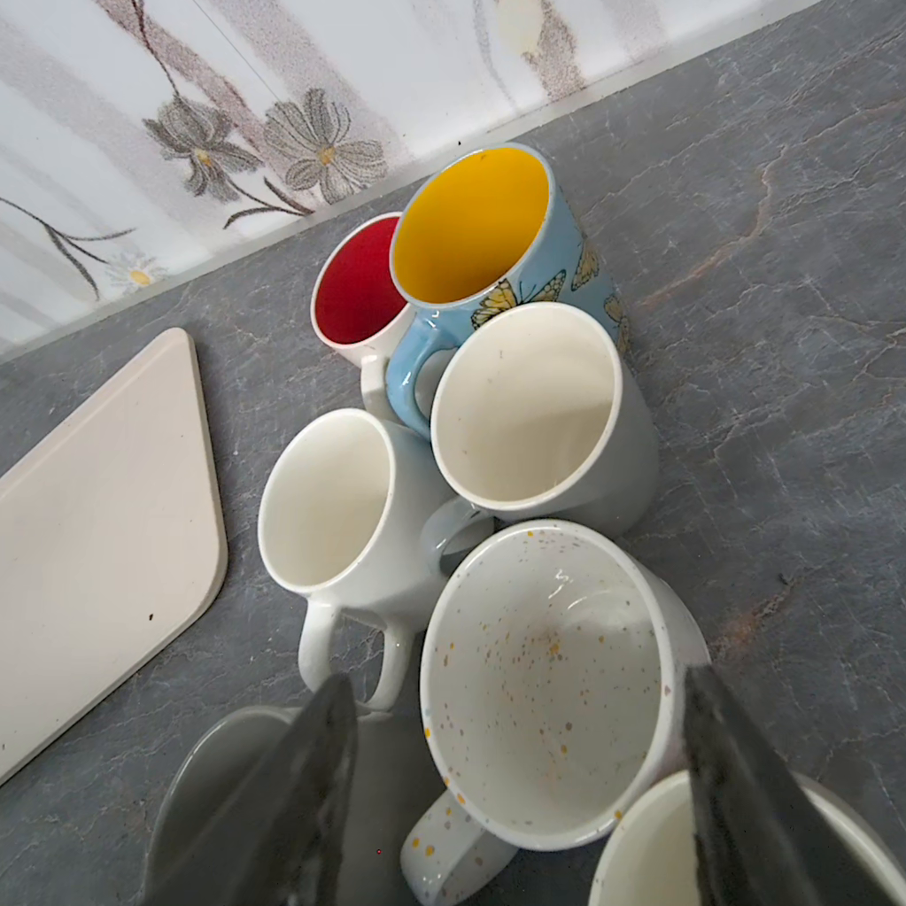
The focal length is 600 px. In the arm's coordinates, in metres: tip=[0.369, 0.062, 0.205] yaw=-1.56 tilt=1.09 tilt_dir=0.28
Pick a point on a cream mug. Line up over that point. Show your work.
Cream mug: pixel (351, 495)
Spot straight below the gripper: (734, 743)
Gap right in the image ≈ -0.164 m
Gap up in the image ≈ 0.108 m
Image right, in the arm's axes = (cos(yaw), sin(yaw)) = (cos(-1.56), sin(-1.56)) = (0.011, -1.000)
Image up, in the arm's axes = (-sin(yaw), cos(yaw)) = (1.000, 0.011)
Move = gap right * image right + gap up * image up = -0.164 * (0.011, -1.000) + 0.108 * (1.000, 0.011) = (0.106, 0.165) m
New position = tip + move = (0.369, 0.062) + (0.106, 0.165) = (0.475, 0.227) m
Distance to move = sqrt(0.106^2 + 0.165^2) = 0.196 m
Lined up before moving (within 0.02 m)? 0.196 >= 0.02, so no
